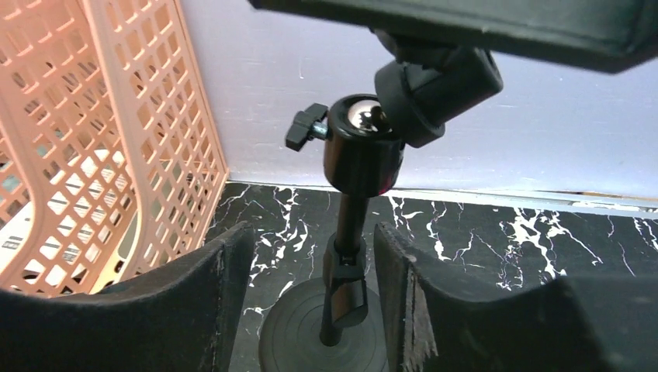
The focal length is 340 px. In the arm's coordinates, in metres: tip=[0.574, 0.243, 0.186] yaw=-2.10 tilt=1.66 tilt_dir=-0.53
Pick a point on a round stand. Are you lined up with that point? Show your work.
Round stand: pixel (293, 350)
Where the gripper would land if it went straight down: (311, 229)
Gap right in the picture ≈ -0.021 m
Gap up in the picture ≈ -0.001 m
Picture right, in the arm's axes = (cos(yaw), sin(yaw)) = (cos(-2.10), sin(-2.10)) = (-0.505, -0.863)
Picture up, in the arm's axes = (-sin(yaw), cos(yaw)) = (0.863, -0.505)
Move = gap right × picture right + gap up × picture up = -0.021 × (-0.505, -0.863) + (-0.001) × (0.863, -0.505) = (0.010, 0.019) m
Target = tip + move = (0.574, 0.243) + (0.010, 0.019) = (0.584, 0.262) m
Length of the move = √(0.010² + 0.019²) = 0.021 m
Lined up (within 0.02 m)? 0.021 ≥ 0.02, so no
